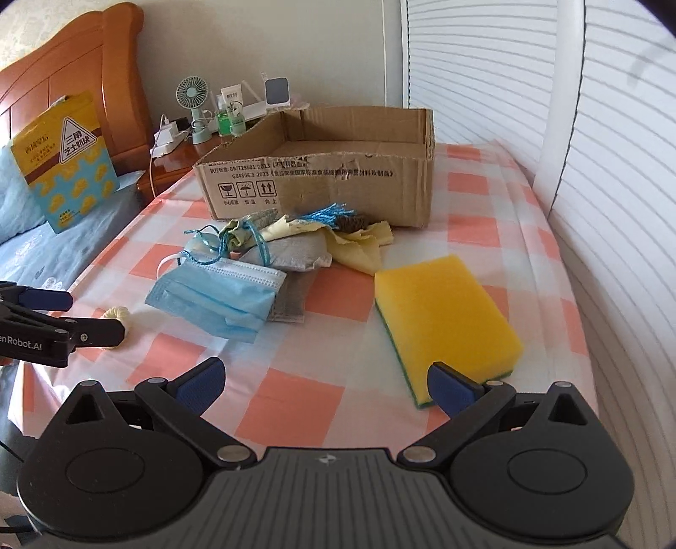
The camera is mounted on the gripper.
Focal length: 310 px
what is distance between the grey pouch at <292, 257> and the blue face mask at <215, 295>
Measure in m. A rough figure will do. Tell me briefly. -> About 0.06 m, straight-line.
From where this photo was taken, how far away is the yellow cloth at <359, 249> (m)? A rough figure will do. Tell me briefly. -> About 0.27 m.
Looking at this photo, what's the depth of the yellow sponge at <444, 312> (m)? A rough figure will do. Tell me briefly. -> 0.19 m, roughly.
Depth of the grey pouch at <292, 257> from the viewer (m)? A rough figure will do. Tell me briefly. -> 0.23 m.
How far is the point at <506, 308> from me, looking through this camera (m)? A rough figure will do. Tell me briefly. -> About 0.22 m.
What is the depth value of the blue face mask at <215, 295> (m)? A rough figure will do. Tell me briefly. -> That's 0.21 m.
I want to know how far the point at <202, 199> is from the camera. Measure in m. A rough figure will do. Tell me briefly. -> About 0.41 m.
